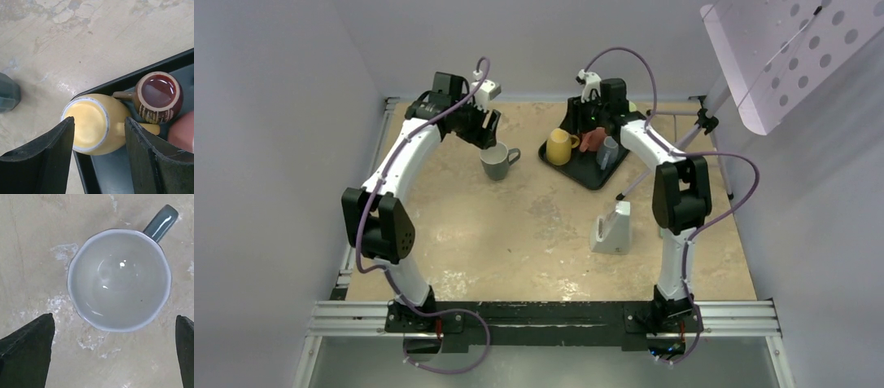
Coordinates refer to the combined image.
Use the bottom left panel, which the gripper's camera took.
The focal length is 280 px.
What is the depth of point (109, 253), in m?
0.24
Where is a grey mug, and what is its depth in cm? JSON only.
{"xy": [119, 279], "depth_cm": 26.9}
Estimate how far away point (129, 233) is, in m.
0.22
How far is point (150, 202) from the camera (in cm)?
33.0
